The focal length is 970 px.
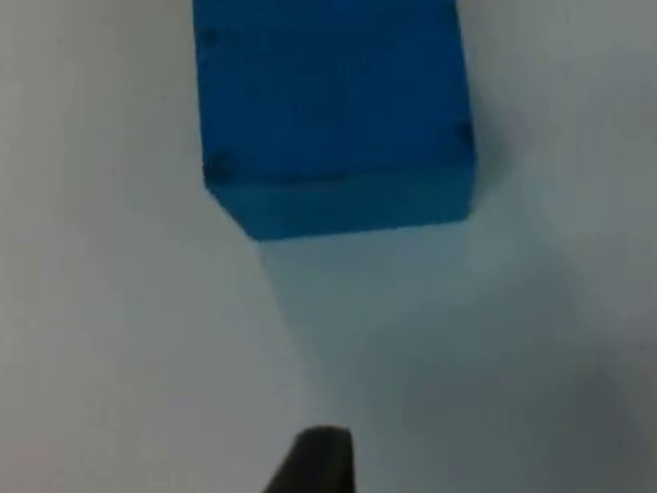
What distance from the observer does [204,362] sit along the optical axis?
0.709ft

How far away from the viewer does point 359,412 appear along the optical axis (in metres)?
0.21

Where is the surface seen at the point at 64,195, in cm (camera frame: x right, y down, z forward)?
(-6.0, -1.2, 22.8)

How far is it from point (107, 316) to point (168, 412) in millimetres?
26

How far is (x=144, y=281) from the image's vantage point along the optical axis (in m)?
0.22

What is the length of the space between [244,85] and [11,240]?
0.08 m

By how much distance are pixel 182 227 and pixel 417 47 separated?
7.7 cm

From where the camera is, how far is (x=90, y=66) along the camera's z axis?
0.23 meters

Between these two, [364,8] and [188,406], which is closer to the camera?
[364,8]

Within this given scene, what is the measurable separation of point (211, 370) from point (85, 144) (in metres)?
0.06

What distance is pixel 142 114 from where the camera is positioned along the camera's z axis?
0.23 metres

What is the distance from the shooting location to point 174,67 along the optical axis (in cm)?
23.2

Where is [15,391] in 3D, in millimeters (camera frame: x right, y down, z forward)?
(-68, 32, 219)

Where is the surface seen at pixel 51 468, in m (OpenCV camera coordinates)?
(-0.059, 0.047, 0.215)

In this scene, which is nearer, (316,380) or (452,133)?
(452,133)

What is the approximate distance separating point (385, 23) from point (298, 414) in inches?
3.43

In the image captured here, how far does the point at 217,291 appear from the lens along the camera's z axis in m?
0.22

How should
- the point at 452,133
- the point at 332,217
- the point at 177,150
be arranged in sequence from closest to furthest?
the point at 452,133 < the point at 332,217 < the point at 177,150

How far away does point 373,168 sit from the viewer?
17.1 centimetres

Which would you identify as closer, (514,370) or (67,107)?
(514,370)

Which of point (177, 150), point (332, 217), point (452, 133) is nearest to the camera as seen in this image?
point (452, 133)

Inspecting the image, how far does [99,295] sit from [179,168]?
34mm

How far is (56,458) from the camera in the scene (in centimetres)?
21.5
